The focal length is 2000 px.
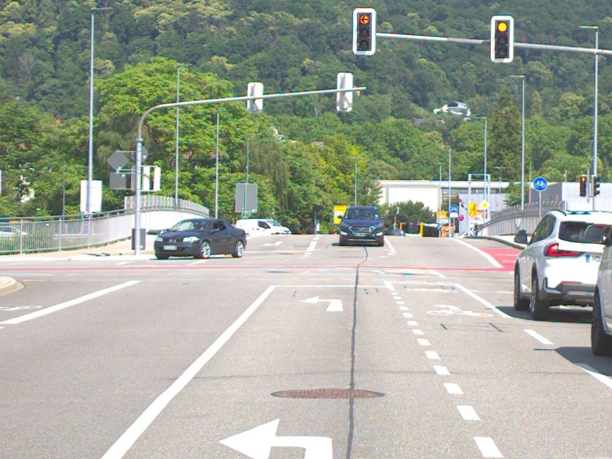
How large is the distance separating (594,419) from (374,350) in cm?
631

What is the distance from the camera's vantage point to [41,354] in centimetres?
2001

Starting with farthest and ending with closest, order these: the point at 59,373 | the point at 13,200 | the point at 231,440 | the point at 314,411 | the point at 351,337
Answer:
the point at 13,200 > the point at 351,337 > the point at 59,373 > the point at 314,411 > the point at 231,440

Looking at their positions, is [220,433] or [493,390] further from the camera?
[493,390]

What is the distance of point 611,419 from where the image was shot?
47.3 ft

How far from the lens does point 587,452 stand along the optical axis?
1247 centimetres

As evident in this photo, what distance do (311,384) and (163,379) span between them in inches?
55.1

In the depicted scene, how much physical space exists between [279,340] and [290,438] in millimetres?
9103

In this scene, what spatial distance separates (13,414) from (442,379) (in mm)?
4411

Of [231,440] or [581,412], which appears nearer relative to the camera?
[231,440]

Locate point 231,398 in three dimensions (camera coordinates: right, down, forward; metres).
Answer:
(-0.57, 1.29, 15.41)

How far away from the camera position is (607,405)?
15.4 m

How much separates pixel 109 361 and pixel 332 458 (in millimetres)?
7656

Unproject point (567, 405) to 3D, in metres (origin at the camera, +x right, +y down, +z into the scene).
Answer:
(2.01, 1.34, 15.30)

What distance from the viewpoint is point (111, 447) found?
1248 centimetres

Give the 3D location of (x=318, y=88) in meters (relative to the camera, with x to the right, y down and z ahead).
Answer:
(0.45, -4.87, 69.42)

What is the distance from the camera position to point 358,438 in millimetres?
12908

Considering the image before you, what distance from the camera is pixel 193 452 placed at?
1219cm

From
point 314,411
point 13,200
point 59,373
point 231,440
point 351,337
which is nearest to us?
point 231,440

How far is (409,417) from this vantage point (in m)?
14.0

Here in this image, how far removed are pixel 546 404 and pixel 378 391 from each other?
1.39 metres

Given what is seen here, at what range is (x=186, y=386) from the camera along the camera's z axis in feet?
53.8

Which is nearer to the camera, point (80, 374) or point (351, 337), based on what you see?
point (80, 374)
